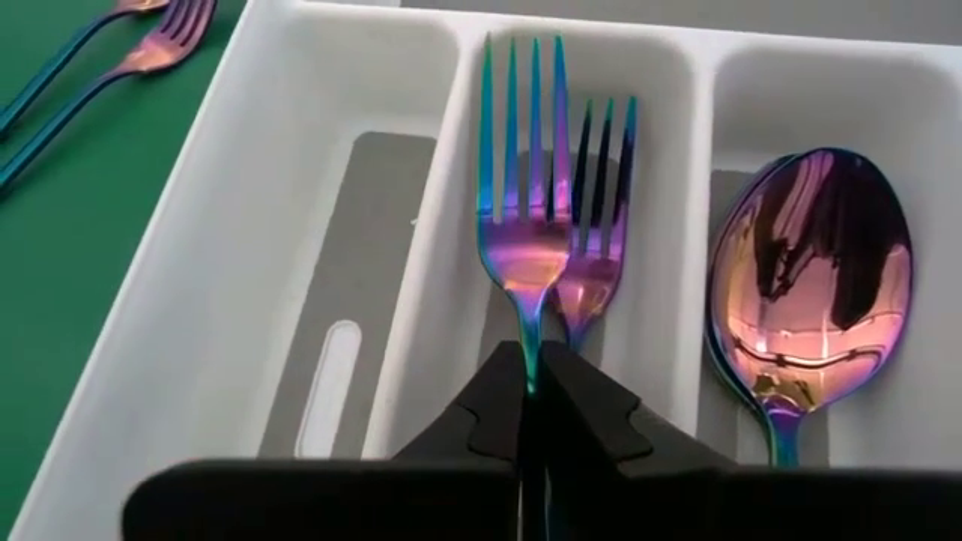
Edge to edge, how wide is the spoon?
6.0 cm.
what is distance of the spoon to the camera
11.5 cm.
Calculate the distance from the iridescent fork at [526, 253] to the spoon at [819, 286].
7.1 cm.
